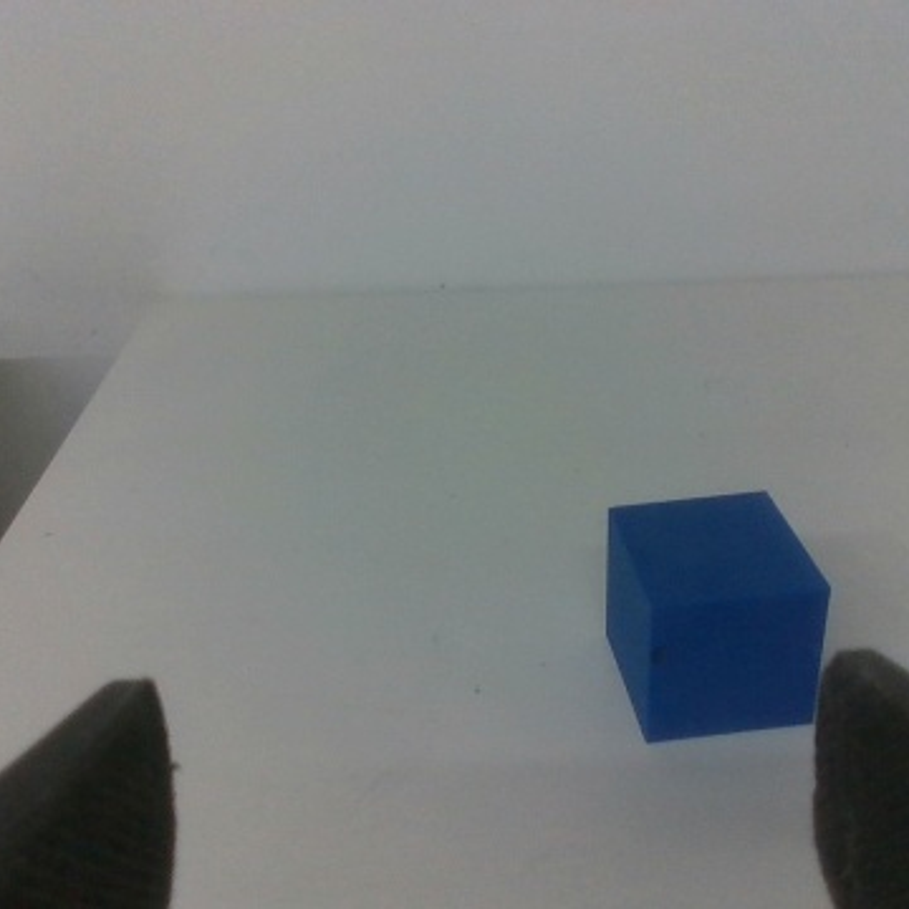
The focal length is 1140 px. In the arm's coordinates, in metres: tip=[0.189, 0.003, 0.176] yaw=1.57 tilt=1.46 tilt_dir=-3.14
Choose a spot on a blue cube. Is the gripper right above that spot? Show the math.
Blue cube: at (718, 614)
Going straight down, the gripper lands: below the image
Offset right in the image ≈ 0.060 m
Offset up in the image ≈ 0.160 m
Image right, in the arm's axes = (cos(yaw), sin(yaw)) = (cos(1.57), sin(1.57)) = (0.001, 1.000)
Image up, in the arm's axes = (-sin(yaw), cos(yaw)) = (-1.000, 0.001)
Move = offset right × image right + offset up × image up = 0.060 × (0.001, 1.000) + 0.160 × (-1.000, 0.001) = (-0.160, 0.060) m
Target = tip + move = (0.189, 0.003) + (-0.160, 0.060) = (0.029, 0.063) m
Length of the move = √((-0.160)² + 0.060²) = 0.171 m
Lined up (within 0.02 m)? 0.171 ≥ 0.02, so no
